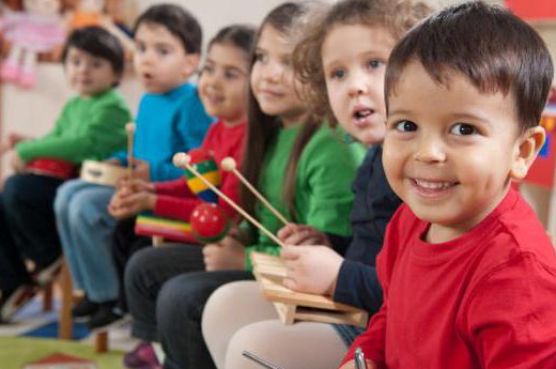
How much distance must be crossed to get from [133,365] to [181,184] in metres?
0.45

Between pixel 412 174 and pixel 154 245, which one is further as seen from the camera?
pixel 154 245

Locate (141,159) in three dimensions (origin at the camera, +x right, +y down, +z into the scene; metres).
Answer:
(-0.35, -0.06, 1.94)

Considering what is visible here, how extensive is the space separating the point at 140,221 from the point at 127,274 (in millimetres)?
119

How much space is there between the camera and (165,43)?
1.90m

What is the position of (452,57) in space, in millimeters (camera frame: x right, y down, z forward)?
(159, -116, 681)

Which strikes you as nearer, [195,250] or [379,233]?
[379,233]

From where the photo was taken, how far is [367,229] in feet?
3.53

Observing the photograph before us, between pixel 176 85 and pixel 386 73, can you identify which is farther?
pixel 176 85

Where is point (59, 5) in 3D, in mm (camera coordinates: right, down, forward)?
(-1079, -881, 3745)

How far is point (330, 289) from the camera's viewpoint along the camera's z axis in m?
0.99

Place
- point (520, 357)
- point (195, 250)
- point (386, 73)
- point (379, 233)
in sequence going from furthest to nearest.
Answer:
point (195, 250) → point (379, 233) → point (386, 73) → point (520, 357)

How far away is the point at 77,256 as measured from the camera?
1.91m

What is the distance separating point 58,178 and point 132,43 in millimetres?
1563

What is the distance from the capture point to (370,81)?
1.08 m

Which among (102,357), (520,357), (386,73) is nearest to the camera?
(520,357)

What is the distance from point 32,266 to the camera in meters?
2.60

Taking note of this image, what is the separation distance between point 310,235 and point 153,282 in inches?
17.2

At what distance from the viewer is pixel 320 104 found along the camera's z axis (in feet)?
4.13

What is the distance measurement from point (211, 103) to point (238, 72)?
0.09m

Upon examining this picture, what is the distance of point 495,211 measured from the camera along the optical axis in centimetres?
71

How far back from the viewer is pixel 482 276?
66cm

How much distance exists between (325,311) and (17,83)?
2.97 meters
